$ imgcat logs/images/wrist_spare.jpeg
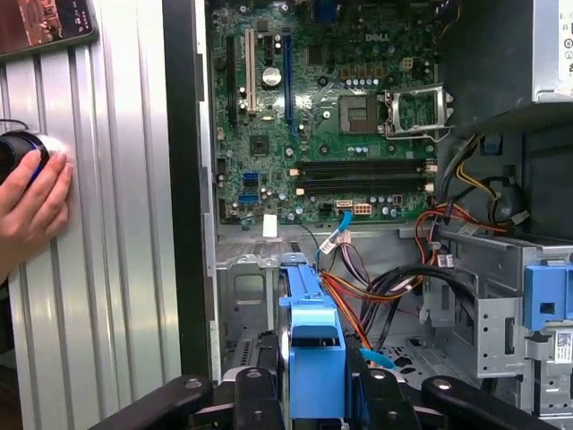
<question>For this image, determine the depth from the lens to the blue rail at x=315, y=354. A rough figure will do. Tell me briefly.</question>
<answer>134 mm or so.</answer>
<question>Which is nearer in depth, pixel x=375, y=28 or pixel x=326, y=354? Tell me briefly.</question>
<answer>pixel x=326, y=354</answer>
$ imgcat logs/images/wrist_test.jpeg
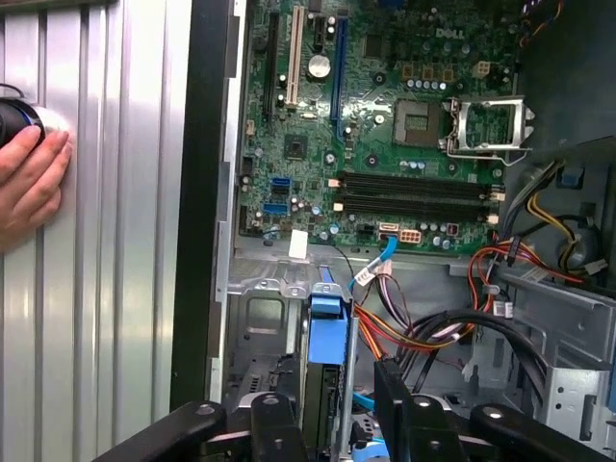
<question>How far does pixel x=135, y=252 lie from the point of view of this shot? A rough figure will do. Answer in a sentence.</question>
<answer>Pixel x=135, y=252 sits about 379 mm away.</answer>
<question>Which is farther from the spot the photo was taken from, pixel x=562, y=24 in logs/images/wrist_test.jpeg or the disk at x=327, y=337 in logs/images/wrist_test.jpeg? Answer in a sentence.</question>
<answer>It would be pixel x=562, y=24 in logs/images/wrist_test.jpeg.</answer>
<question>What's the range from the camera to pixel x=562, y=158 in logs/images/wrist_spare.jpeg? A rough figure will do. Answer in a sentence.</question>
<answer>I'd say 351 mm.</answer>
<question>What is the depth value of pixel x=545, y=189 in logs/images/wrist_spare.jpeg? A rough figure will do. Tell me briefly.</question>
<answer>About 374 mm from the camera.</answer>
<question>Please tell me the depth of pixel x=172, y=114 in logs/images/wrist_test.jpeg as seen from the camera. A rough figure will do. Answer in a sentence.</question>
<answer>I'd estimate 370 mm.</answer>
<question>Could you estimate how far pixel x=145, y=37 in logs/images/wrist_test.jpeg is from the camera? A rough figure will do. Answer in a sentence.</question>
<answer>Its depth is about 365 mm.</answer>
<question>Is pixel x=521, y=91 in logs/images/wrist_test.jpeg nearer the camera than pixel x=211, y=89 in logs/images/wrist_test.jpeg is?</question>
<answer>No.</answer>
